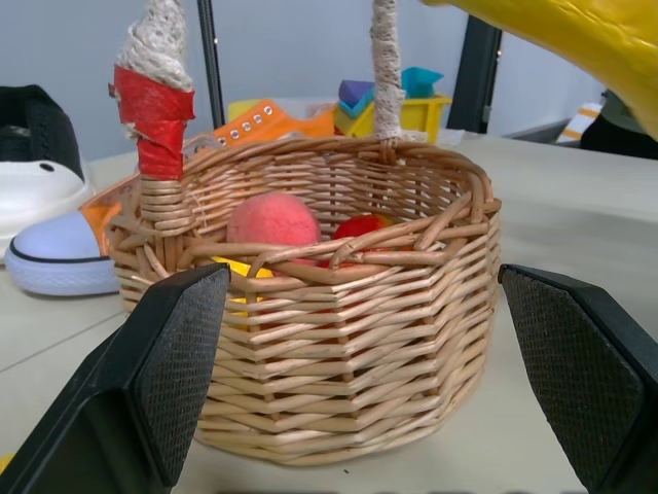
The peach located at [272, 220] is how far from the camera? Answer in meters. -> About 0.255 m.
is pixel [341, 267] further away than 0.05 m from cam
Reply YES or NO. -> YES
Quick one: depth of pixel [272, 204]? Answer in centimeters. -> Its depth is about 26.3 cm.
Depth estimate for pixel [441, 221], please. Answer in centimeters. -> I'd say 15.0 cm.
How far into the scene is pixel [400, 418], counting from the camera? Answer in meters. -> Approximately 0.165 m.
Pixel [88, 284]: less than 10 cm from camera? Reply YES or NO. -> NO
